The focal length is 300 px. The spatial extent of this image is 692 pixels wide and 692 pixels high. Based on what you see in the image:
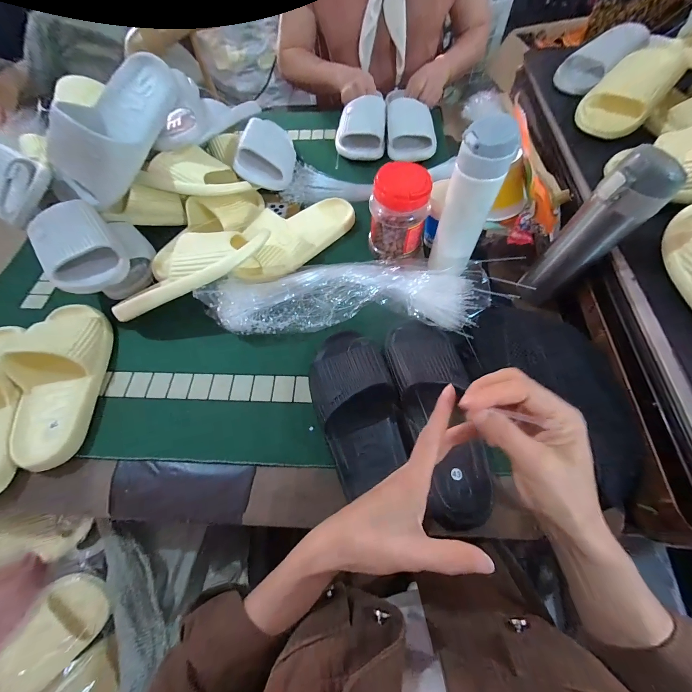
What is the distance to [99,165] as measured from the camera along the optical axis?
473mm

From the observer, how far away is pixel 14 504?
0.404 m

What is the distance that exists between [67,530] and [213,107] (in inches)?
31.45

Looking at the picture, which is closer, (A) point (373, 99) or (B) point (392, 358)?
(B) point (392, 358)

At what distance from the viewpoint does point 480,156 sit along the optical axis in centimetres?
34.8

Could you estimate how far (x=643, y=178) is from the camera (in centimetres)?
31.2

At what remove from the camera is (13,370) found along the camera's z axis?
0.417 m

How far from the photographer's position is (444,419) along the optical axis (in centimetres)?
23.6

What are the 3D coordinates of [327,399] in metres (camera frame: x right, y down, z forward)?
(-0.024, 0.068, 0.384)

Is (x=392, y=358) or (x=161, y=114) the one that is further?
(x=161, y=114)

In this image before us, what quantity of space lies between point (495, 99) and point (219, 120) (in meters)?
0.658

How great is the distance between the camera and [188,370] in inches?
18.20

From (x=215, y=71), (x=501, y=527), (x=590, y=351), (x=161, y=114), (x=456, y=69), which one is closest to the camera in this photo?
(x=501, y=527)

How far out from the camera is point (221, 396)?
44.0 cm

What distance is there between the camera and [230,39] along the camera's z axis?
1.990m

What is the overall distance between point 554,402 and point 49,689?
0.760 m

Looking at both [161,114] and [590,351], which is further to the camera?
[161,114]

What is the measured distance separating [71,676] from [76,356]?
0.467 m

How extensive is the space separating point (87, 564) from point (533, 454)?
25.38 inches

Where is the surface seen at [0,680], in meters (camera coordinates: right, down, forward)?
(-0.467, 0.452, 0.409)

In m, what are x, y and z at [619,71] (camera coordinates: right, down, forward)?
(0.457, -0.459, 0.506)

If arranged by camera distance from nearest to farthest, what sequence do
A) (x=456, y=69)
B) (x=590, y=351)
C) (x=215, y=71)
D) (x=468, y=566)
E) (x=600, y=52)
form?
(x=468, y=566) → (x=590, y=351) → (x=600, y=52) → (x=456, y=69) → (x=215, y=71)

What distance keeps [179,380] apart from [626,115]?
81.9 cm
